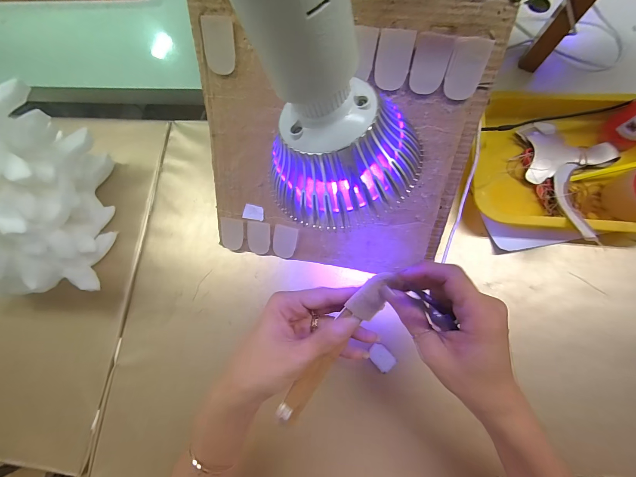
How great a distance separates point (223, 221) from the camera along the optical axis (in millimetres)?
394

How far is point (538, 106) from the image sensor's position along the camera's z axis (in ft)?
1.305

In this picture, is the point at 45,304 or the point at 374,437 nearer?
the point at 374,437

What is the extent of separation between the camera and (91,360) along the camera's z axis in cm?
39.1

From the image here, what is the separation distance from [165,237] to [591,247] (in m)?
0.600

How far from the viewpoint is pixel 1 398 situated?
38.2 cm

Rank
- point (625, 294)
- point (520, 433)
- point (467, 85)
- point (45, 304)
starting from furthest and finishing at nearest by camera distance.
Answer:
point (45, 304)
point (625, 294)
point (467, 85)
point (520, 433)

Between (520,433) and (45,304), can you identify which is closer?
(520,433)

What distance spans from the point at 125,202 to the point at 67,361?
9.60 inches

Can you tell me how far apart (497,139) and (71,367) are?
2.294 ft

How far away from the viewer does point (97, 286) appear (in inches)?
14.94

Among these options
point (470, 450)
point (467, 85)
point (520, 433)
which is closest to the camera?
point (520, 433)

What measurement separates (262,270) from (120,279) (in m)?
0.220

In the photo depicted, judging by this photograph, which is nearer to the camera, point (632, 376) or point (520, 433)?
point (520, 433)

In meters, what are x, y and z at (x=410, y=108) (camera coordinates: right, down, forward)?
(0.098, -0.138, 0.296)

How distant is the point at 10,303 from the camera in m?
0.409

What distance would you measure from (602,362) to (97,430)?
2.115 feet

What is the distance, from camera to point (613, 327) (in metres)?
0.339

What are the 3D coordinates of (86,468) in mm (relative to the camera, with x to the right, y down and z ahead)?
(-300, 298, 361)

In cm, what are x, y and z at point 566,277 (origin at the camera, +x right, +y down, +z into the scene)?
(32.3, 5.0, 36.2)

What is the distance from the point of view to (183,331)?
0.393 m

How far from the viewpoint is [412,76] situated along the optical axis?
27.9cm

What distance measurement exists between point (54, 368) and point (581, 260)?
0.731 metres
